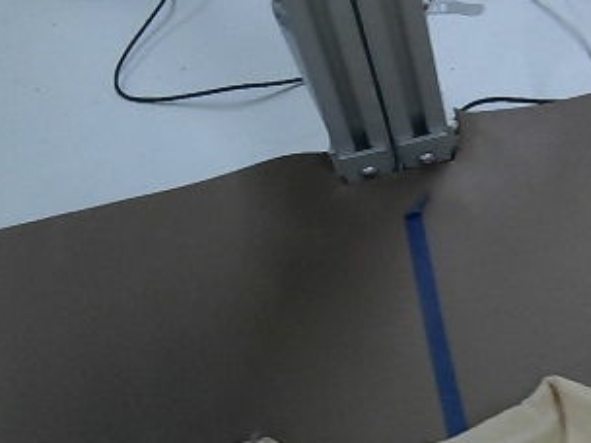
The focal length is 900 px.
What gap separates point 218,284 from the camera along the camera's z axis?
49.1 cm

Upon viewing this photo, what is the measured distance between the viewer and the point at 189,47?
0.778 metres

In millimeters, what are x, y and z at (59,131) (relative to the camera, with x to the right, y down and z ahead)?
(-185, -71, 757)

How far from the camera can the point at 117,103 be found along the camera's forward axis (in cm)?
76.0

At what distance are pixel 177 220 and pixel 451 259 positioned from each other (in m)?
0.161

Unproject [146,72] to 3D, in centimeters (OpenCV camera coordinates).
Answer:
(-12.0, -12.1, 77.2)

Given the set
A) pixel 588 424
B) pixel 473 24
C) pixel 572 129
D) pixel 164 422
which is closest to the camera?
pixel 588 424

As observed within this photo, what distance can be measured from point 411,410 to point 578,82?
1.097 feet

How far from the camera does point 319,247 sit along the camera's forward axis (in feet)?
1.596

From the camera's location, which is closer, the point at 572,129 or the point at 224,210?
the point at 572,129

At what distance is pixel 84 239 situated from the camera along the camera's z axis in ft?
1.755

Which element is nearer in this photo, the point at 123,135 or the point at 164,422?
the point at 164,422

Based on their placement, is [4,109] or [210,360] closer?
[210,360]

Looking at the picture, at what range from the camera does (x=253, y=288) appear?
483 millimetres

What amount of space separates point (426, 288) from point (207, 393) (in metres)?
0.121

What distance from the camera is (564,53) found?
2.179ft

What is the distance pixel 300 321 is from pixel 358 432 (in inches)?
2.78

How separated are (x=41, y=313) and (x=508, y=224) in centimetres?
25.7

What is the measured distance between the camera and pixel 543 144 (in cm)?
48.7

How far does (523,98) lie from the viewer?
2.084ft

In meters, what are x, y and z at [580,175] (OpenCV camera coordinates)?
(0.152, -0.025, 0.468)

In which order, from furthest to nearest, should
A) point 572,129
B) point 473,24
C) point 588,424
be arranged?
1. point 473,24
2. point 572,129
3. point 588,424

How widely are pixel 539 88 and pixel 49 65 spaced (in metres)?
0.416
